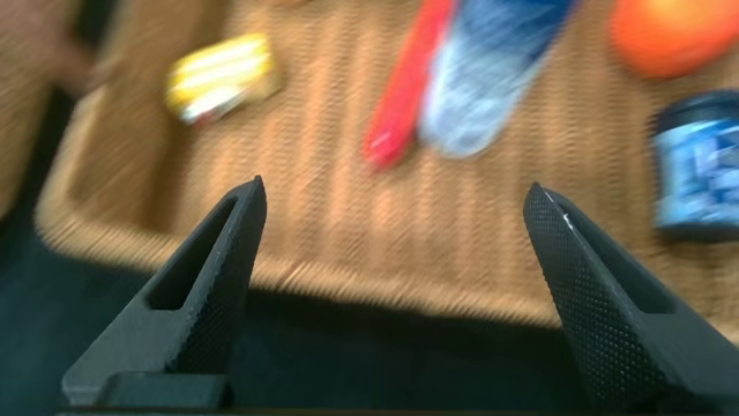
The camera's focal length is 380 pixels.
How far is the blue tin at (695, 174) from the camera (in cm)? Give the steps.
Real span ~ 8.2 cm
Endpoints: (695, 97), (695, 238)
Span in pixels = 238 - 97 = 141 px
Depth = focal length * real span / span in pixels = 380 * 8.2 / 141 = 22.1 cm
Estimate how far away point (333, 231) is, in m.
0.249
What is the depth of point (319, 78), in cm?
27.9
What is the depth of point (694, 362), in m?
0.069
